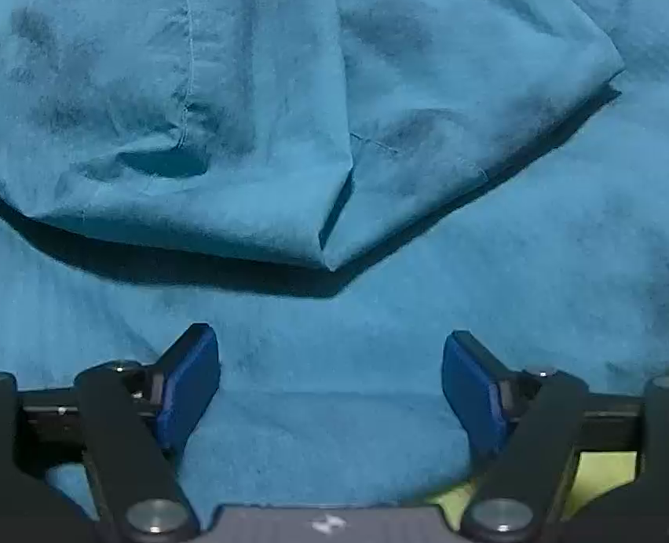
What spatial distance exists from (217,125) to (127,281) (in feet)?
0.236

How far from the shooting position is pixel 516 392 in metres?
0.108

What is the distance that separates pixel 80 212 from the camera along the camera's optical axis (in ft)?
0.616

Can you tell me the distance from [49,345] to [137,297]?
36mm

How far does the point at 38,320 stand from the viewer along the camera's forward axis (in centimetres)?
17.6

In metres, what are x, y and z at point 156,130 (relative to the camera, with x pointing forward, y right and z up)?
(0.220, -0.071, 0.055)

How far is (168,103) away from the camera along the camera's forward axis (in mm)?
222

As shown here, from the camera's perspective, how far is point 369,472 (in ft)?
0.462

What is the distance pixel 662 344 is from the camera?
0.573 ft

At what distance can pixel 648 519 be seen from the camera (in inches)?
2.27

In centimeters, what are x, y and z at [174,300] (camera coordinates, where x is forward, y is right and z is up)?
(19.2, -5.3, -1.0)

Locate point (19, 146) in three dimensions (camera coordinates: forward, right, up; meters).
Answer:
(0.209, -0.128, 0.048)

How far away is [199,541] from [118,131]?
19.6cm

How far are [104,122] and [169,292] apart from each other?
0.268 feet

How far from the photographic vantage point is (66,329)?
0.175 meters

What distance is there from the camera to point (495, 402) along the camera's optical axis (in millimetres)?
109
